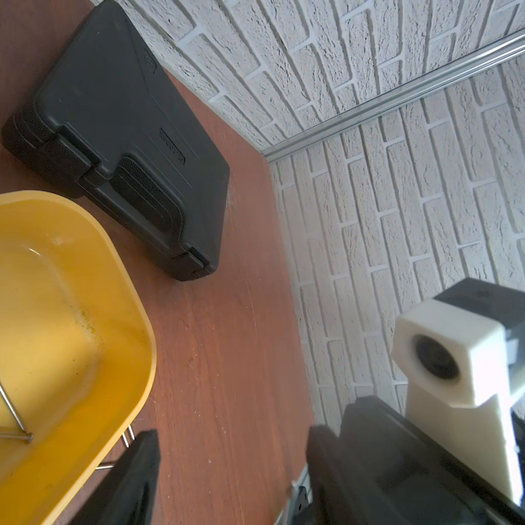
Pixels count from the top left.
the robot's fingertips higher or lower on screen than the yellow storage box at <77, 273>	Lower
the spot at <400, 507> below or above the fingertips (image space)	Below
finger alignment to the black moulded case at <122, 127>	Left by 10.3 cm / up by 7.6 cm
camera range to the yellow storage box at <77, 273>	25.0 cm
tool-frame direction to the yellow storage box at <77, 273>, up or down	Down
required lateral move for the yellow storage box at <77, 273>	Left
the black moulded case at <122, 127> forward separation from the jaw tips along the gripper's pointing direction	23.2 cm
